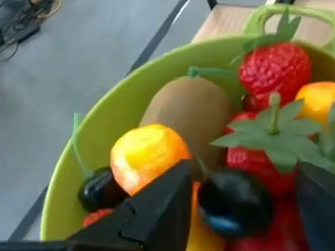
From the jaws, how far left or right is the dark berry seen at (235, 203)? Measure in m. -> 0.004 m to the left.
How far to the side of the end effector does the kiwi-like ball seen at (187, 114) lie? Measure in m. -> 0.023 m to the left.
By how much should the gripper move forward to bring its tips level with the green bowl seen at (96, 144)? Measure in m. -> 0.054 m.
